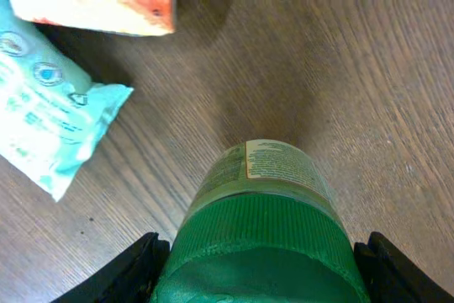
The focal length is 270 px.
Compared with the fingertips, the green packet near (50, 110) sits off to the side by 0.101m to the left.
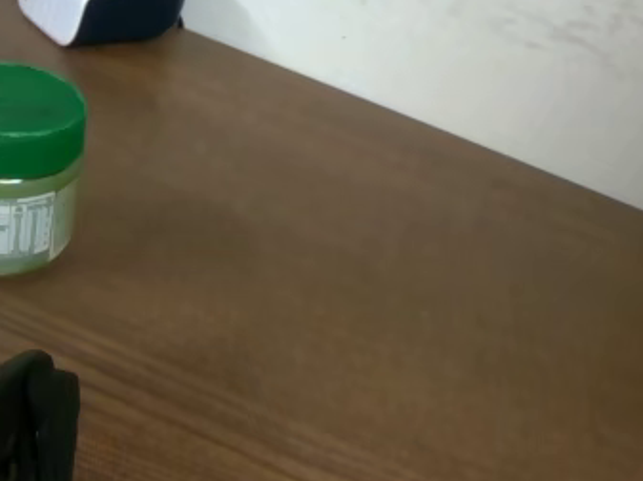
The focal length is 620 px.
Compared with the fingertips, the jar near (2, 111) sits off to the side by 0.158m to the left.
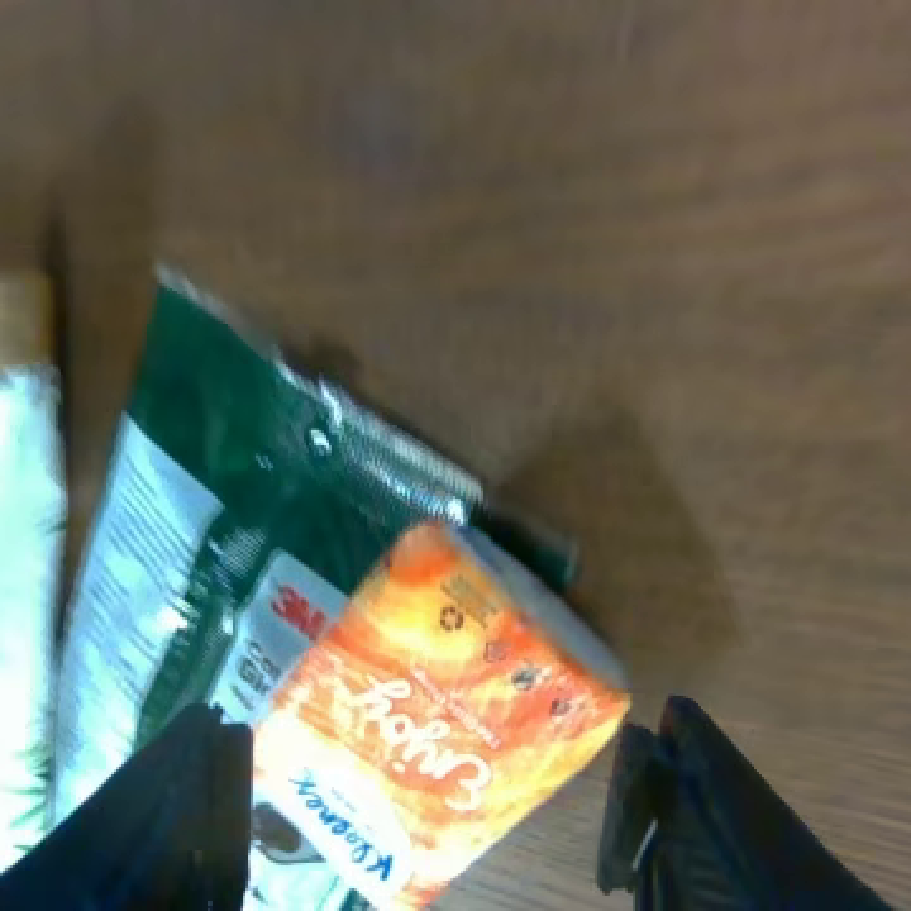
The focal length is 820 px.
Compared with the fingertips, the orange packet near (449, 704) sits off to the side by 0.012m to the right.
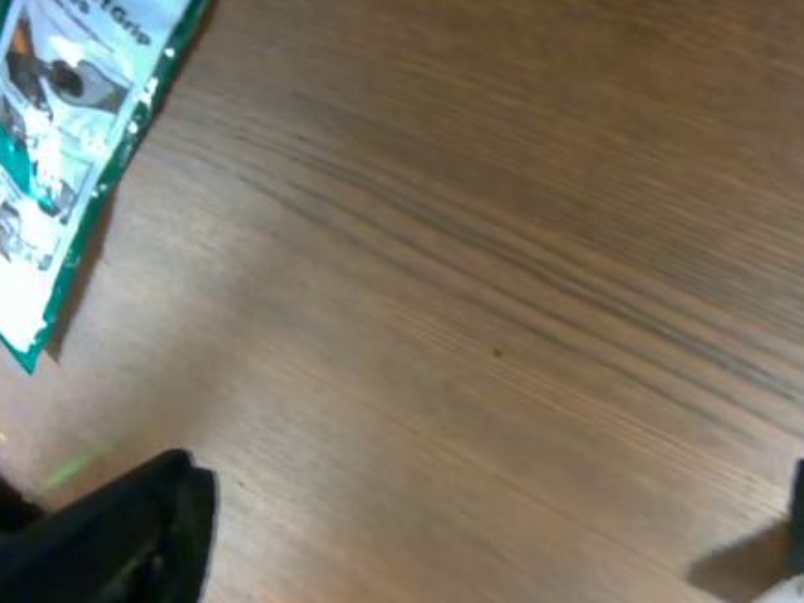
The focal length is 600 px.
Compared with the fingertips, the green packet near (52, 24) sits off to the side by 0.163m to the left.
